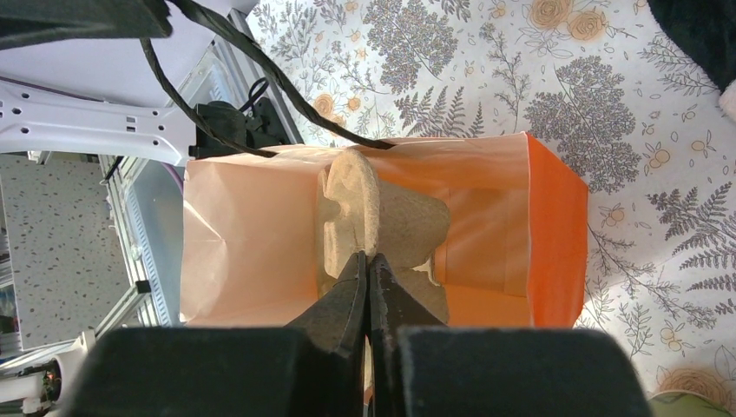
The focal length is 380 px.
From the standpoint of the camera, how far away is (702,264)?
30.2 cm

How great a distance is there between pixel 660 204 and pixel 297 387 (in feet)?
1.259

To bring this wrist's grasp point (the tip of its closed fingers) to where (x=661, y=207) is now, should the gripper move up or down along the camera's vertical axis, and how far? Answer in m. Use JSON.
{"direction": "up", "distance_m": 0.023}

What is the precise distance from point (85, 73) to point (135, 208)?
1.052 ft

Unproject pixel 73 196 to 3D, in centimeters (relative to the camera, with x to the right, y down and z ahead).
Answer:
(-145.9, -7.9, 181.6)

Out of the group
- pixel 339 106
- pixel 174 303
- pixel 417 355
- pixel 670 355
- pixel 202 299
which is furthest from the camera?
pixel 174 303

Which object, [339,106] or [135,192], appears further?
[135,192]

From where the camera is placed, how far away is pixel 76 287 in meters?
1.750

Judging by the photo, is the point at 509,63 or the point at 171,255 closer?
the point at 509,63

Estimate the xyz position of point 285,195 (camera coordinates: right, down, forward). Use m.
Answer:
(-0.058, -0.012, 0.254)

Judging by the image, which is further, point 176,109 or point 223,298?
point 176,109

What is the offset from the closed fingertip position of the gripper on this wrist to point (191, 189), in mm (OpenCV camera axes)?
(-113, -33, 87)

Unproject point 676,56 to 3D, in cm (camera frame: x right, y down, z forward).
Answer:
(25.9, -13.2, 31.6)

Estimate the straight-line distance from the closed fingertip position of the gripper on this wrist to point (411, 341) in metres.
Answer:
0.116

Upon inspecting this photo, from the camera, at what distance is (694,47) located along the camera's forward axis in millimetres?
287

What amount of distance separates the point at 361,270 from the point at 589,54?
14.00 inches

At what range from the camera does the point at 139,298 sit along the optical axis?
807mm

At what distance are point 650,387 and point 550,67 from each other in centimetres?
30.5

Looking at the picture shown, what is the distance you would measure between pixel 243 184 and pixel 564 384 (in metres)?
0.237

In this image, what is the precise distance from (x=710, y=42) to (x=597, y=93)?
0.278 ft

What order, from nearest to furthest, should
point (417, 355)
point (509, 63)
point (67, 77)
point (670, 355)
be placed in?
point (417, 355), point (670, 355), point (509, 63), point (67, 77)

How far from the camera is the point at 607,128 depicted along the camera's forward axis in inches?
13.47

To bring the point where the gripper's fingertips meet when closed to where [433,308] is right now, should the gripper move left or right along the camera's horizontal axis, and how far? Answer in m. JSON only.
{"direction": "right", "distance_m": 0.028}

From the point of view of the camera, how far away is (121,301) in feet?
2.714

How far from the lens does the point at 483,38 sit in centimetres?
41.1

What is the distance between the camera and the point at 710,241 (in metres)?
0.300

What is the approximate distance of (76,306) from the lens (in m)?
1.734
